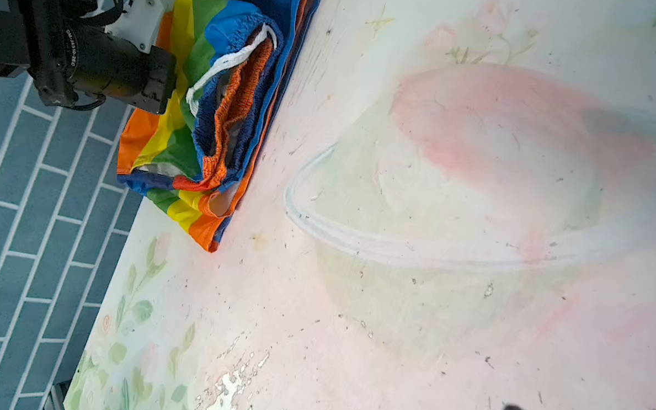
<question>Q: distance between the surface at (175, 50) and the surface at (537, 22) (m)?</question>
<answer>0.358 metres.</answer>
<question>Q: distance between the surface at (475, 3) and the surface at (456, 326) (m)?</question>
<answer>0.221 metres.</answer>
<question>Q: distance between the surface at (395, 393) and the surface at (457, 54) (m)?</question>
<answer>0.231 metres.</answer>
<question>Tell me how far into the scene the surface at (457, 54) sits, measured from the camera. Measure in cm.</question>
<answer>28.7 centimetres.</answer>
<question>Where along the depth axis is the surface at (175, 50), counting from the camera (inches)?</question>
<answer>16.6 inches.</answer>
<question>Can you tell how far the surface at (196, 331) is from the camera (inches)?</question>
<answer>15.4 inches.</answer>
